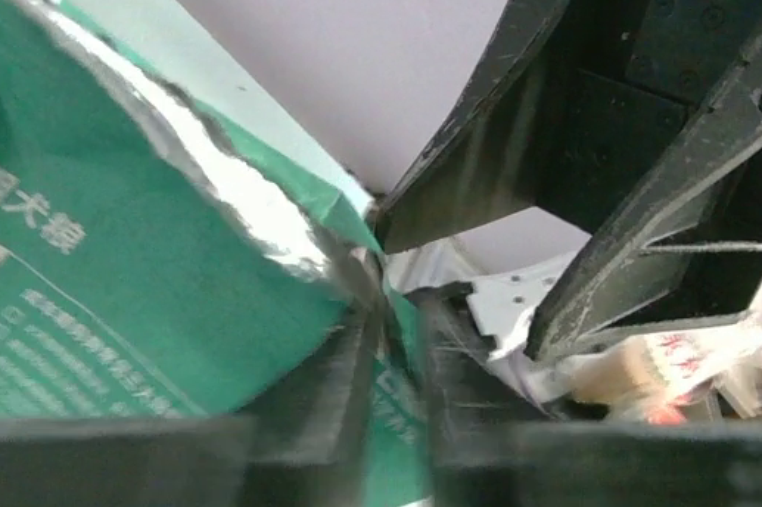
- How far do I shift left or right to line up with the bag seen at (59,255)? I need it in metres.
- From here, 0.076 m to the left.
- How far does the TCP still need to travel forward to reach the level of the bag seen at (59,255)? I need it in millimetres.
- Estimated 7 mm.
